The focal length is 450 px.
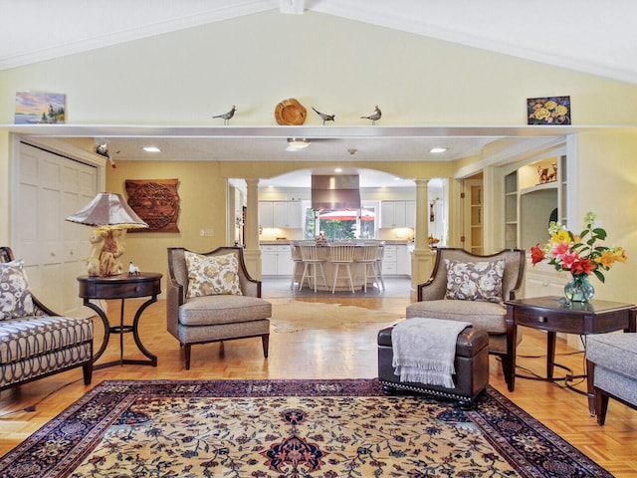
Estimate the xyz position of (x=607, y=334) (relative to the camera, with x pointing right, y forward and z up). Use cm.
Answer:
(158, 245, -52)

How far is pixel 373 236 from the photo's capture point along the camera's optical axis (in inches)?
464

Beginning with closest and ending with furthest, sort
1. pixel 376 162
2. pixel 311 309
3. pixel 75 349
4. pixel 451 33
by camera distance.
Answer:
1. pixel 75 349
2. pixel 451 33
3. pixel 311 309
4. pixel 376 162

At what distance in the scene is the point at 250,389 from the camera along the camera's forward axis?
295 cm

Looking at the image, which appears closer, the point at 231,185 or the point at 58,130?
the point at 58,130

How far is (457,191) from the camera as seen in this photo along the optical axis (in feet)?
24.1

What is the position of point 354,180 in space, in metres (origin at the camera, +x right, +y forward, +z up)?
(0.78, 9.59, 1.25)

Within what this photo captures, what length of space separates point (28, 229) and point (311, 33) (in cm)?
327

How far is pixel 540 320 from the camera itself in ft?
9.02

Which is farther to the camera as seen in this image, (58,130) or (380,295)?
(380,295)

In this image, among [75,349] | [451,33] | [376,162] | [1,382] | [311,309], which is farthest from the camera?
[376,162]

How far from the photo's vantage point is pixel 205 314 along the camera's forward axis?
11.3ft

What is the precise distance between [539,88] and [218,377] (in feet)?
11.6

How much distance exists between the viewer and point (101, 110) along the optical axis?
379 centimetres

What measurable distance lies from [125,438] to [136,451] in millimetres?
173

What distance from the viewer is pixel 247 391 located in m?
2.91

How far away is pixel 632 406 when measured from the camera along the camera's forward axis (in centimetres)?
217

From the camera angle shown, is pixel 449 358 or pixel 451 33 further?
pixel 451 33

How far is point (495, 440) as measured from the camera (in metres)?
2.20

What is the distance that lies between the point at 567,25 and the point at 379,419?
305cm

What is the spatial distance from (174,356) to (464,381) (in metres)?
2.42

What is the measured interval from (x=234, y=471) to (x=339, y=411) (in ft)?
2.65

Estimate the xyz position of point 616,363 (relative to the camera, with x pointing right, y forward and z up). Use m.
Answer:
(1.48, 2.22, -0.62)
